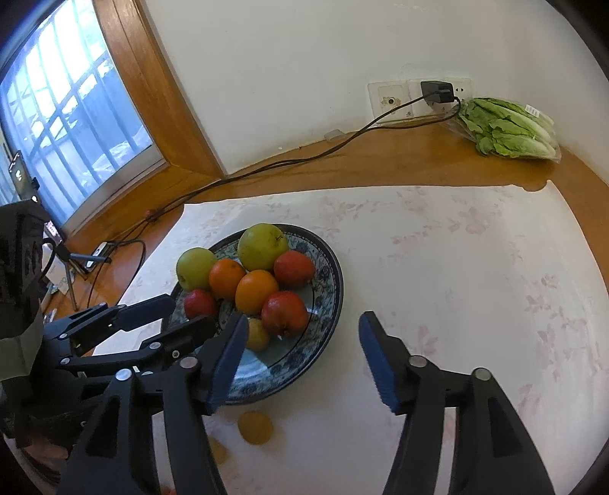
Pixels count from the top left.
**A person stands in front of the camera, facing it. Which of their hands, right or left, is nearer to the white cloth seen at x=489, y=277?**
left

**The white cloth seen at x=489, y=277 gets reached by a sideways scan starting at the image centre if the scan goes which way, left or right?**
right

